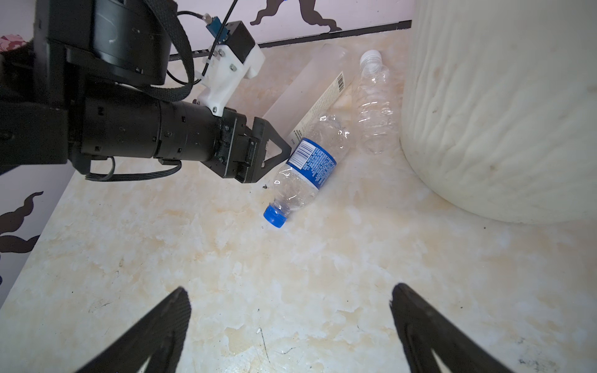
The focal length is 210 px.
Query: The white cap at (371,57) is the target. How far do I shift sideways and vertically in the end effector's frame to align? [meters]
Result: Go 0.139 m right and 0.097 m up.
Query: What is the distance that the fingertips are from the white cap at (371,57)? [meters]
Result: Around 0.368 m, I'd say.
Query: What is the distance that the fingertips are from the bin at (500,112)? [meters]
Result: Around 0.149 m, I'd say.
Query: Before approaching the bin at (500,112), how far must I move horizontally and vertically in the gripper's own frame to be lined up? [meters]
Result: Go 0.121 m right and 0.065 m up.
